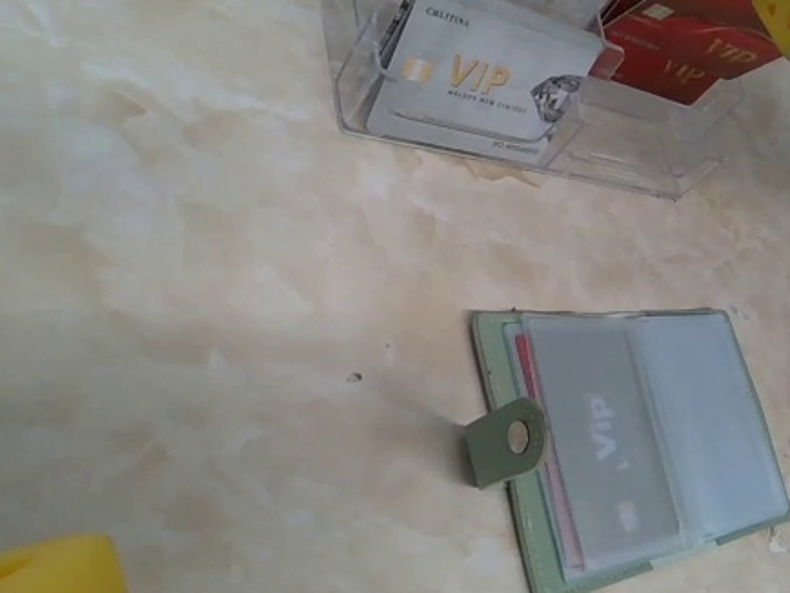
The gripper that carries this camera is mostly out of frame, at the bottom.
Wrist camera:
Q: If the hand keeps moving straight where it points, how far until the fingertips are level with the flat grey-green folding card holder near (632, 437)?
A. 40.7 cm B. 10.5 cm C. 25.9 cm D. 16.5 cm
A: D
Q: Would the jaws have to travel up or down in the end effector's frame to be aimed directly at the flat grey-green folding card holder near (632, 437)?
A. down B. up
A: A
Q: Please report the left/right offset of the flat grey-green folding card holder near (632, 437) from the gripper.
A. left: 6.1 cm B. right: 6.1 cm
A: B
